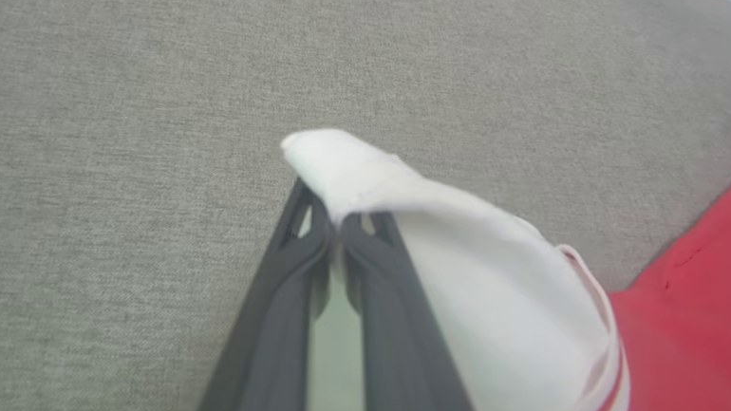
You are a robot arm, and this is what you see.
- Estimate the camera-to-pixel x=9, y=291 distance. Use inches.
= 6.2
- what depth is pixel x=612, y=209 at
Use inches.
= 9.7
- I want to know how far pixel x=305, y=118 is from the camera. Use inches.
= 8.7
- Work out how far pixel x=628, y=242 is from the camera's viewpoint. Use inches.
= 9.4
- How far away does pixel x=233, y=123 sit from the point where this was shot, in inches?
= 8.2
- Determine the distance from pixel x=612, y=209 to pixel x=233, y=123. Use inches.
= 7.7
